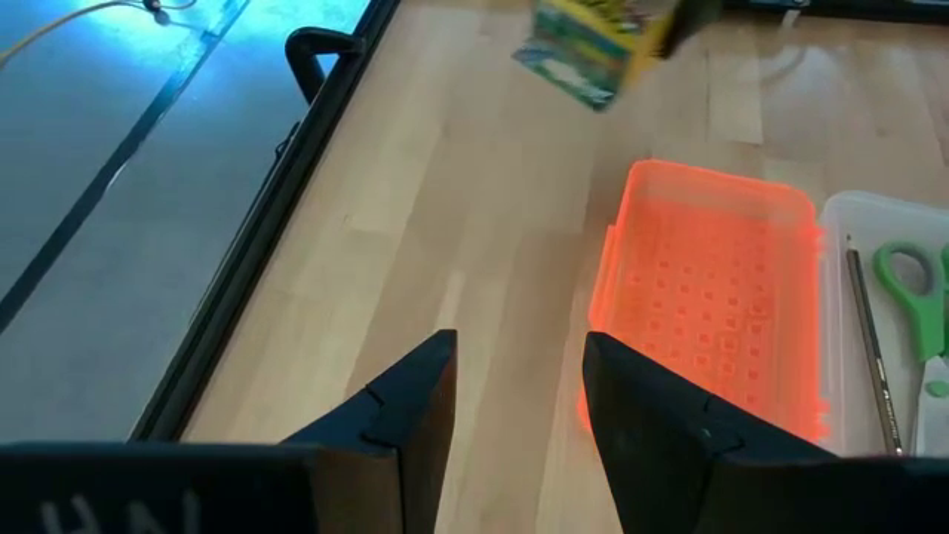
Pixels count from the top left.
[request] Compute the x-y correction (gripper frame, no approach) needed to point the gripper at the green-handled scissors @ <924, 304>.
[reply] Shift 28.8 cm right and 7.4 cm down.
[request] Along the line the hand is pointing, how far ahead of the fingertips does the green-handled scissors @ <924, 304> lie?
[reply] Something like 19.7 cm.
